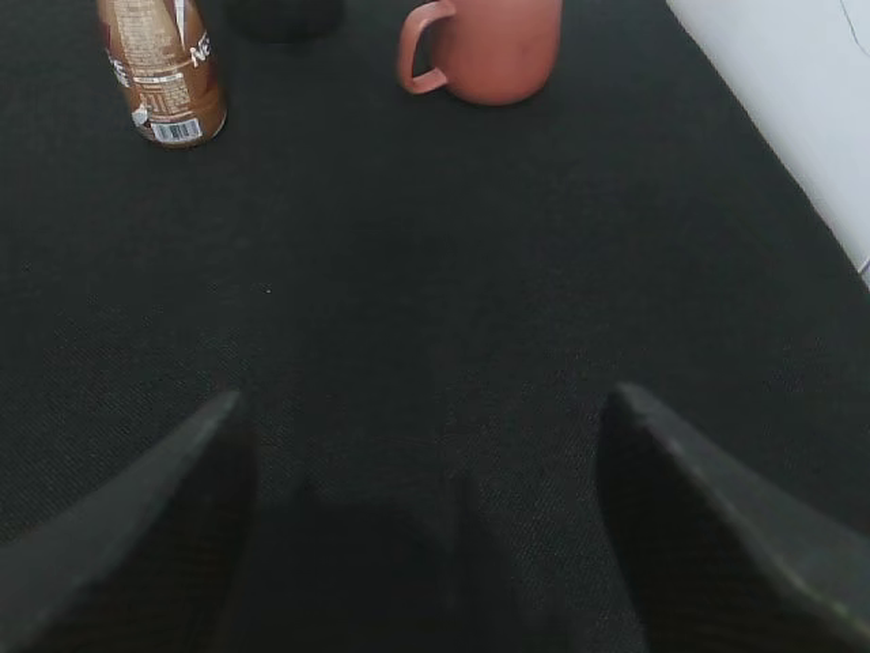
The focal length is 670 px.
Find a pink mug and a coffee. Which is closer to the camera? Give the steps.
Pink mug: at (494, 46), depth ~ 42.5 cm
Coffee: at (158, 44), depth ~ 36.8 cm
Depths: 36.8 < 42.5
Closer to the camera: coffee
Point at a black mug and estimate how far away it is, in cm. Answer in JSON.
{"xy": [269, 21], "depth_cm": 47.3}
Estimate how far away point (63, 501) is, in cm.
29.6
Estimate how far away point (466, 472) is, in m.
0.31
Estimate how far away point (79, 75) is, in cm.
43.9
